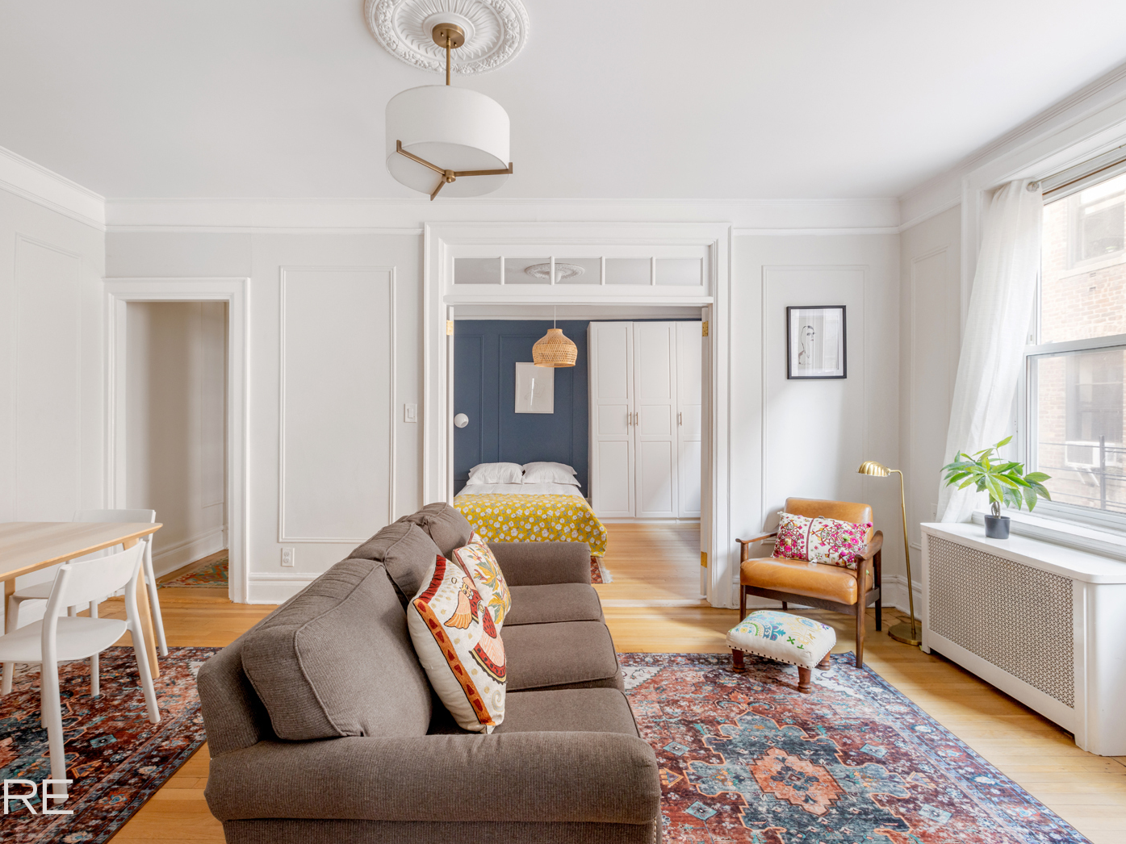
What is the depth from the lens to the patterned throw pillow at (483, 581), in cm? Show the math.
Opposite edges: (454, 549), (502, 624)
Physical size across the view ~ 31.7 cm
Size in pixels = sqrt((502 - 454)**2 + (624 - 549)**2) = 89 px
Focal length ~ 590 px
Distance from the camera = focal length * physical size / size in pixels = 590 * 31.7 / 89 = 210.1 cm
